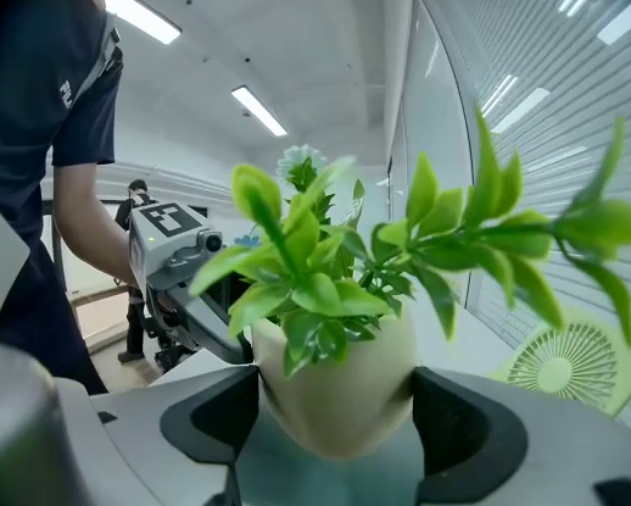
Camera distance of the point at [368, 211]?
135.7 inches
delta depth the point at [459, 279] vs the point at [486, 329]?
7.0 inches
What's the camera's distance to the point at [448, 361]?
9.6 inches
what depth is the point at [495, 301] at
13.6 inches
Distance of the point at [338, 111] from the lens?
117.9 inches
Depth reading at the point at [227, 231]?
156.6 inches
